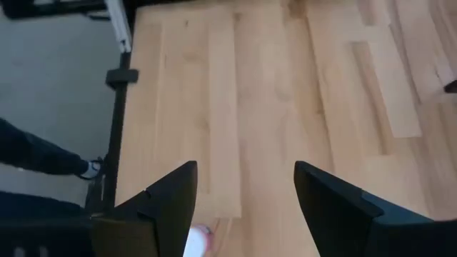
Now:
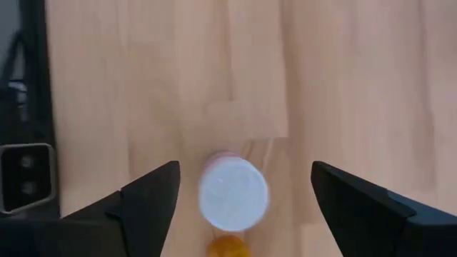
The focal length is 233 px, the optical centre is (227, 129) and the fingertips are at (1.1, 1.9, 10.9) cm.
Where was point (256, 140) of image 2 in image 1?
[221, 219]
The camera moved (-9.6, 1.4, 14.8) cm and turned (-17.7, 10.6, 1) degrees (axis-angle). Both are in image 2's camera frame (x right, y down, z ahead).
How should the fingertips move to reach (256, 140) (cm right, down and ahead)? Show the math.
Same point in image 1: (221, 219)
Lens distortion: small
With the camera's turn undone = (221, 219) rotated by (17.7, -10.6, -1) degrees = (180, 144)
Shift in x = 180 − 256 = -76 px
Pixels from centre = 180 − 227 = -47 px
Depth = (focal length × move right − pixels from centre × move ahead) / shift = (233 × (-9.6) − (-47) × 14.8) / (-76) = (-2236.8 − (-695.6)) / (-76) = -1541.2 / (-76) = 20.3 cm
Right of the camera = (x − centre x) × depth / focal length = (256 − 227) × 20.3 / 233 = 2.5 cm
Down from the camera = (y − centre y) × depth / focal length = (140 − 129) × 20.3 / 233 = 1.0 cm
Offset = (right, down, depth) − fingertips = (2.5, 1.0, 20.3) − (1.1, 1.9, 10.9) = (1.4, -0.9, 9.4) cm
Between the fingers? no
